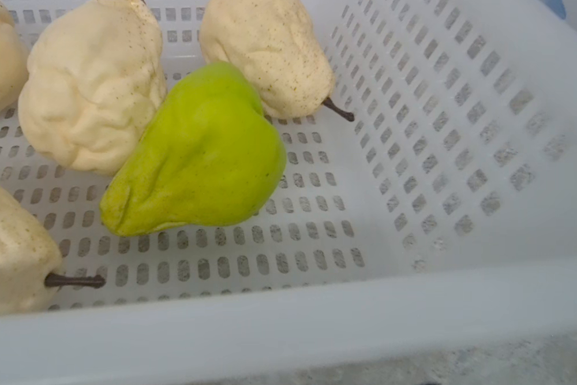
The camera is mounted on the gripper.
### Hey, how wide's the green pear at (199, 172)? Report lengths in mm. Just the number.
61

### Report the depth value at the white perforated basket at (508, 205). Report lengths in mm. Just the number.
144

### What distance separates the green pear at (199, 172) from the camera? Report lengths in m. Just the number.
0.168

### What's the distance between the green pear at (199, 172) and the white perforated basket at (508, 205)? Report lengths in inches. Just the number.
4.7

